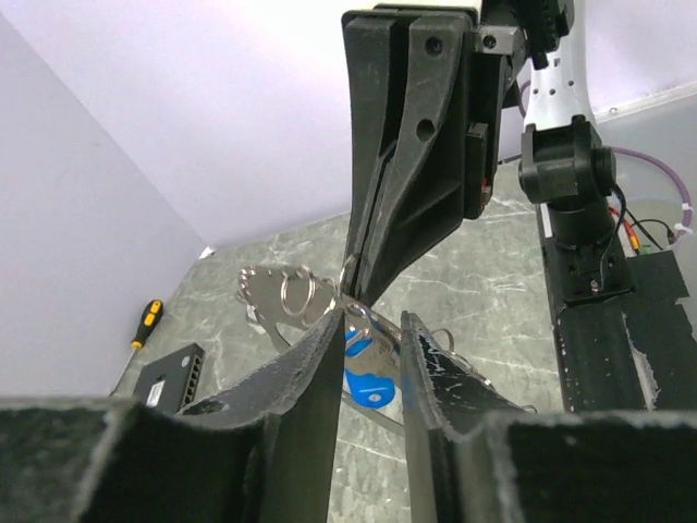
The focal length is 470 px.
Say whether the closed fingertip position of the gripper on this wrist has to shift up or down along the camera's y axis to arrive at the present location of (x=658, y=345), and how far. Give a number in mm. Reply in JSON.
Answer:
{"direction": "down", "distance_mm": 56}

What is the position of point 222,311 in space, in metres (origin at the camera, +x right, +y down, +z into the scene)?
(-0.210, 0.084, 0.816)

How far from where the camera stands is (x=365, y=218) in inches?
8.19

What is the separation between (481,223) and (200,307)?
51.5 cm

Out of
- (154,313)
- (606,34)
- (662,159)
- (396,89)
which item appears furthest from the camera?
(154,313)

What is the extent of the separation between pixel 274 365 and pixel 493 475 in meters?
0.07

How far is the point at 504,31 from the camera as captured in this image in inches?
7.48

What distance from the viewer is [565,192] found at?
1.430ft

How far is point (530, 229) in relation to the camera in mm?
588

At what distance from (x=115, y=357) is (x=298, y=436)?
85.6 cm

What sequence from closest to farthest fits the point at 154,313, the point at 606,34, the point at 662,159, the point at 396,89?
1. the point at 396,89
2. the point at 662,159
3. the point at 606,34
4. the point at 154,313

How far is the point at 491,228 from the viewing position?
0.63 m

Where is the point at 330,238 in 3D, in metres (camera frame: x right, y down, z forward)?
(-0.029, -0.040, 0.818)

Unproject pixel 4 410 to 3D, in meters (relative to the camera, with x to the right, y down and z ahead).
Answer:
(-0.025, 0.011, 0.037)

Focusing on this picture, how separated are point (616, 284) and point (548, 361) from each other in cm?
10.6

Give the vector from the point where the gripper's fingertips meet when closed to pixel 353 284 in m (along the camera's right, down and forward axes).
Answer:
(-0.005, -0.008, 0.059)

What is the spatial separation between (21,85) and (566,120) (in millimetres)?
827

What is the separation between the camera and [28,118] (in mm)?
792

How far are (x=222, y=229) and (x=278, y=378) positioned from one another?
0.97m

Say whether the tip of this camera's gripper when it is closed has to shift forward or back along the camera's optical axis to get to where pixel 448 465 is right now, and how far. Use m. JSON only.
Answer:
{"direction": "back", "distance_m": 0.103}

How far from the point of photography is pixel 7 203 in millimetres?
735

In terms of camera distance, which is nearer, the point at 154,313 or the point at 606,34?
the point at 606,34

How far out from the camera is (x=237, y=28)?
74.0 cm

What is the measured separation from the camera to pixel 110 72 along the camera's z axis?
836 millimetres

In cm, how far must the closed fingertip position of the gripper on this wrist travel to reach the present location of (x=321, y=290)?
6.3

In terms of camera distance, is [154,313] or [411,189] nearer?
[411,189]

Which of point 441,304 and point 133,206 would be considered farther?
point 133,206
